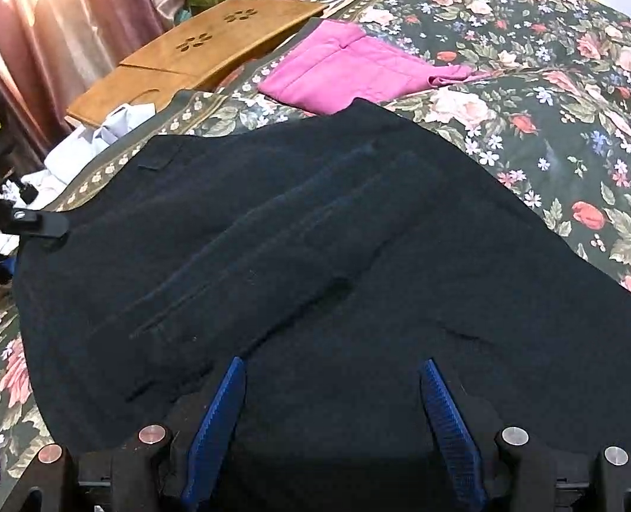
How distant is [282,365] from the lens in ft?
0.47

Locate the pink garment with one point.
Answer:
(360, 68)

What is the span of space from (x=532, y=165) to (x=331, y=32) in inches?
14.17

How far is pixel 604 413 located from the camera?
0.10 m

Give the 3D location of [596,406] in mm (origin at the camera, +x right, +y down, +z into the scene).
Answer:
(116, 61, 107)

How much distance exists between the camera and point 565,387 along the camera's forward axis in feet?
0.38

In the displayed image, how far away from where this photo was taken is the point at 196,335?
0.15 m

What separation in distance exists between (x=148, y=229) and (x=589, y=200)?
30.1 cm

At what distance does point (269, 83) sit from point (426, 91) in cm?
21.4

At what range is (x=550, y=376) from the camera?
120mm

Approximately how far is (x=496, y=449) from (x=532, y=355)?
0.08m

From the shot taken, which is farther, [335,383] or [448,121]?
[448,121]

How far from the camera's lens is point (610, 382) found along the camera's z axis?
0.11m

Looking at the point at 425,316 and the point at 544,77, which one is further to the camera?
the point at 544,77

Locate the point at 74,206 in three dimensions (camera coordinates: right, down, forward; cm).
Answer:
(-25.8, -5.6, 32.4)

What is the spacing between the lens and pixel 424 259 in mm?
162

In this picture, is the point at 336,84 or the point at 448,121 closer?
the point at 448,121

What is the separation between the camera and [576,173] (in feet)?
0.71

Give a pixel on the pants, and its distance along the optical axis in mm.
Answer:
[342, 263], 164 mm
